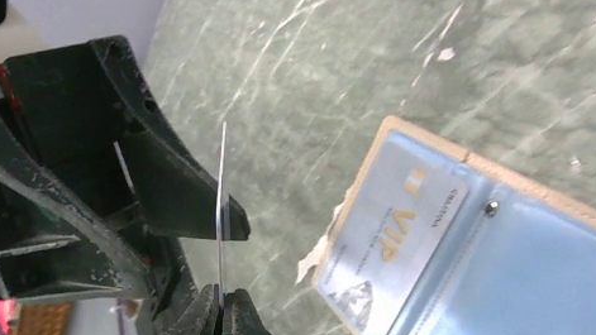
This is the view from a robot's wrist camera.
> Please, the length of the pale VIP card?
Approximately 85 mm.
> Estimate depth: the pale VIP card.
It's roughly 229 mm from the lens.
